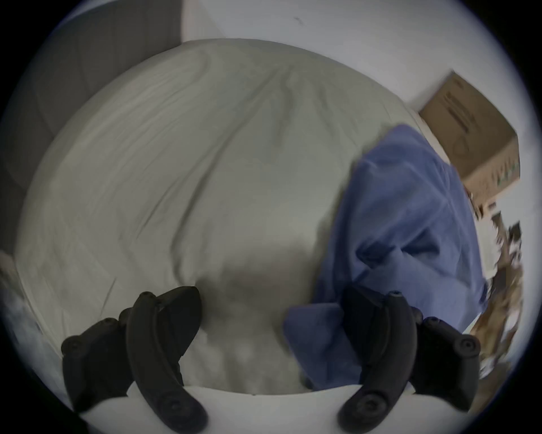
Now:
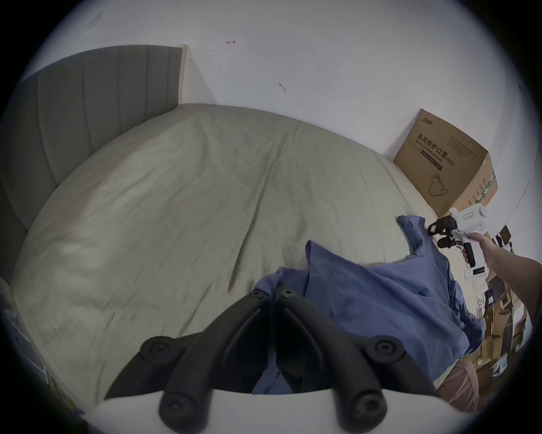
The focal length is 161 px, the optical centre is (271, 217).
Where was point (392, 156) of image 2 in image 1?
[418, 107]
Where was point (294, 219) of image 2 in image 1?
[302, 112]
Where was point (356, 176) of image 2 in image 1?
[378, 103]
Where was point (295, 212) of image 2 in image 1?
[305, 107]
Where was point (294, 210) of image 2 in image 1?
[303, 105]
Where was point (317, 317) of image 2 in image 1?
on the gripper
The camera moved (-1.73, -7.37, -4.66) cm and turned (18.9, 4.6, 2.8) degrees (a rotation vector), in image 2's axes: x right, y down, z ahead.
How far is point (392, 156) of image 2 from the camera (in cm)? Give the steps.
In image 1: (418, 107)
Lens distortion: too large to triangulate
Depth ≈ 92.3 cm
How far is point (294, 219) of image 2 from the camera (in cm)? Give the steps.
In image 1: (302, 112)
Lens distortion: too large to triangulate
Depth ≈ 25.3 cm
